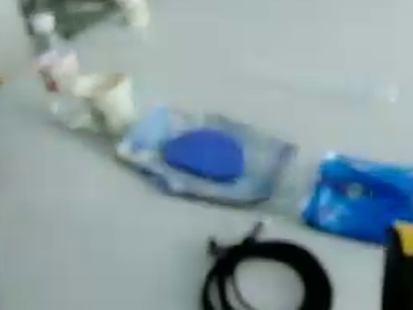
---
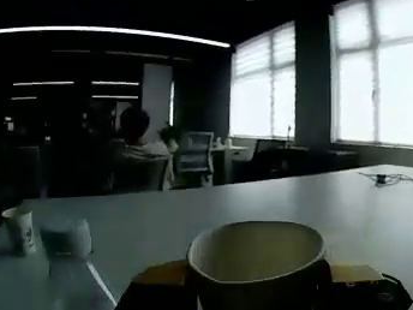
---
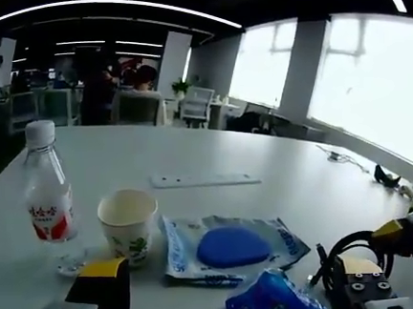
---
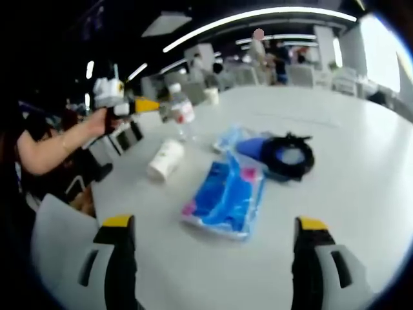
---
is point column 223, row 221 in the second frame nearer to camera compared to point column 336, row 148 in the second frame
yep
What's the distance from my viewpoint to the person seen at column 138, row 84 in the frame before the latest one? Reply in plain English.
From the look of it, the person seen at column 138, row 84 in the frame before the latest one is 165.0cm from the camera.
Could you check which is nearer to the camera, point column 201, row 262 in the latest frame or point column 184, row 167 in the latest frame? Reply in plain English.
Of point column 201, row 262 in the latest frame and point column 184, row 167 in the latest frame, the lower depth value goes to point column 201, row 262 in the latest frame.
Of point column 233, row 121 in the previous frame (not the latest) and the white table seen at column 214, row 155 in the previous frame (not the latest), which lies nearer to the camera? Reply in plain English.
Between point column 233, row 121 in the previous frame (not the latest) and the white table seen at column 214, row 155 in the previous frame (not the latest), the lens is nearest to the white table seen at column 214, row 155 in the previous frame (not the latest).
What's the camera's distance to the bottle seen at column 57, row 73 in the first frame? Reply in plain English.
The depth at the bottle seen at column 57, row 73 in the first frame is 43.2cm.
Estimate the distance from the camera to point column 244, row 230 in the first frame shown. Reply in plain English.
Along the camera's viewing axis, point column 244, row 230 in the first frame shown is 33.7cm out.
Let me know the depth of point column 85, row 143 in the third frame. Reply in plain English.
The distance between the lens and point column 85, row 143 in the third frame is 60.6cm.
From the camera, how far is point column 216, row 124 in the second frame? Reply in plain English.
From the look of it, point column 216, row 124 in the second frame is 509.5cm from the camera.
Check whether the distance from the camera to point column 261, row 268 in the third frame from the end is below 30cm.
yep
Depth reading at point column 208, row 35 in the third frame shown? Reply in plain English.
In camera coordinates, point column 208, row 35 in the third frame shown has a depth of 515.3cm.
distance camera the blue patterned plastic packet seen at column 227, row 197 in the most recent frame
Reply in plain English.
The blue patterned plastic packet seen at column 227, row 197 in the most recent frame is at a depth of 18.7cm.
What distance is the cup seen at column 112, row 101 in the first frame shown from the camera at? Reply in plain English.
From the look of it, the cup seen at column 112, row 101 in the first frame shown is 42.1cm from the camera.
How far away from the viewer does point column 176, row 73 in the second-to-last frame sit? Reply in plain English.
Seen from the camera, point column 176, row 73 in the second-to-last frame lies at a depth of 527.2cm.
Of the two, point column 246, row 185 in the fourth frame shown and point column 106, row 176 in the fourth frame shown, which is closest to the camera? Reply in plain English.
Comparing how far point column 246, row 185 in the fourth frame shown and point column 106, row 176 in the fourth frame shown are from the camera, the nearer is point column 246, row 185 in the fourth frame shown.
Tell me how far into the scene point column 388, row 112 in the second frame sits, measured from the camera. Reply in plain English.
The camera's distance to point column 388, row 112 in the second frame comes out to 205.5cm.
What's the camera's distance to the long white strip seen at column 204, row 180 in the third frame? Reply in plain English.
The long white strip seen at column 204, row 180 in the third frame sits 48.3cm from the camera.
